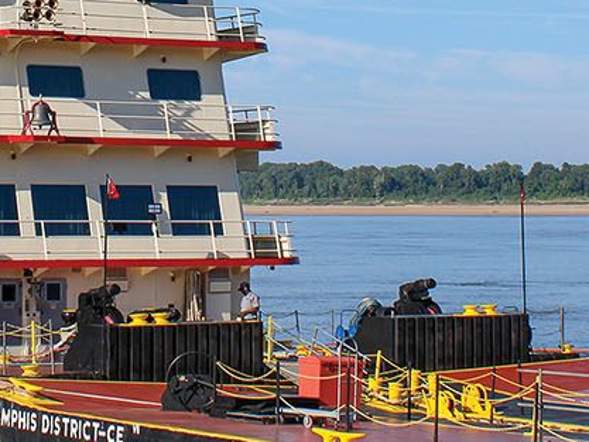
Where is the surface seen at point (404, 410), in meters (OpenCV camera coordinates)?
(1.51, 2.66, 22.61)

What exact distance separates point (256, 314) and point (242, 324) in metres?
3.38

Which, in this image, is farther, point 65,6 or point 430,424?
point 65,6

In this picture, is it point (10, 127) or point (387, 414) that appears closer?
point (387, 414)

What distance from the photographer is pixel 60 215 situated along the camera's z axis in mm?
28606

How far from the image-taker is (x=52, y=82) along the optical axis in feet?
95.1

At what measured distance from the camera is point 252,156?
30.8 m

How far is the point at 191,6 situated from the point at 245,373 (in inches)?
327

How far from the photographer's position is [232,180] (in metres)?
30.5

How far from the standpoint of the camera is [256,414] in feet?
70.1

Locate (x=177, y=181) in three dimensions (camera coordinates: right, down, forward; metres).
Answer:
(-2.25, -0.76, 29.85)

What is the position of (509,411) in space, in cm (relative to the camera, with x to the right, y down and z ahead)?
(308, 276, 2359)

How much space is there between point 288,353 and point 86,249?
4112 millimetres

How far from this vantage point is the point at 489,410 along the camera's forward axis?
71.7ft

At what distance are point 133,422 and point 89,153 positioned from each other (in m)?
9.37

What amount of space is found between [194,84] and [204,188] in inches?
81.8

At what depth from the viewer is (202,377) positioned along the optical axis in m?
24.0

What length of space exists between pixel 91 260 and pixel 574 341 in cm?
3191

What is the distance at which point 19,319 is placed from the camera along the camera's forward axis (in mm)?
28226

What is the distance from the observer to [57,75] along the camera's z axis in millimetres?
29043

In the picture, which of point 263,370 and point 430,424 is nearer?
point 430,424
